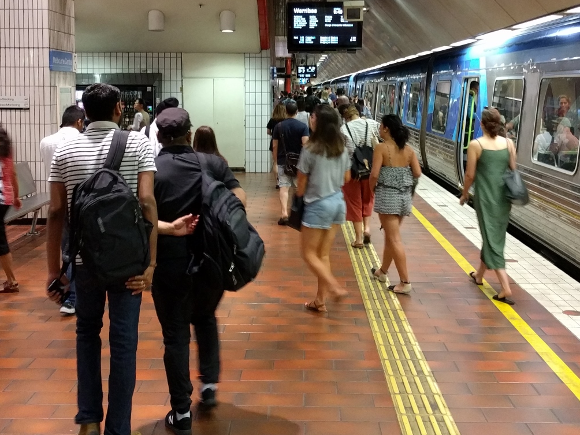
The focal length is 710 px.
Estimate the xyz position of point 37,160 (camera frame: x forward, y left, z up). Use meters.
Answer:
(8.80, 3.19, 0.72)

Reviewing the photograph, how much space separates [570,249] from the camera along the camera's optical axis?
23.8ft

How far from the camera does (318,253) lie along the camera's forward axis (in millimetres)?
5541

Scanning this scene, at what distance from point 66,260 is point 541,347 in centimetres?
333

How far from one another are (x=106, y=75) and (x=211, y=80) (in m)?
2.17

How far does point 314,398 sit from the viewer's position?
4040 millimetres

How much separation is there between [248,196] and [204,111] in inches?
161

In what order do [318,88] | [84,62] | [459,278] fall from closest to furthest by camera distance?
1. [459,278]
2. [84,62]
3. [318,88]

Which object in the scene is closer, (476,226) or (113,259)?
(113,259)

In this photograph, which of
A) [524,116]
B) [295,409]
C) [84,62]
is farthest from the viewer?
[84,62]

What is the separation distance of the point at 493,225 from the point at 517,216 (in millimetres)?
3248

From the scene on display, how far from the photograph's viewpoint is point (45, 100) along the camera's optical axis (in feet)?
27.9

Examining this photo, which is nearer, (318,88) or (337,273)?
(337,273)

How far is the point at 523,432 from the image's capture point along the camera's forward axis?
3699 millimetres

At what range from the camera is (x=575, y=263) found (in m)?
7.19

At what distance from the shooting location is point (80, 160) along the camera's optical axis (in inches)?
126

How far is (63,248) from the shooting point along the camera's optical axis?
531 cm

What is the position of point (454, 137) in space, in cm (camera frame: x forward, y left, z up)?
(1252, -287, 139)

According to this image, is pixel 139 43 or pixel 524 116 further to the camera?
pixel 139 43

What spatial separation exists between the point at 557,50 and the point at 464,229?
2.43m

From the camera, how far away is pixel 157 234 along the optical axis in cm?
339

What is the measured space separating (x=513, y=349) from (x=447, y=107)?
9019 millimetres

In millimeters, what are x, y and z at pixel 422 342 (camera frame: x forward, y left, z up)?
(5035, -928, -879)
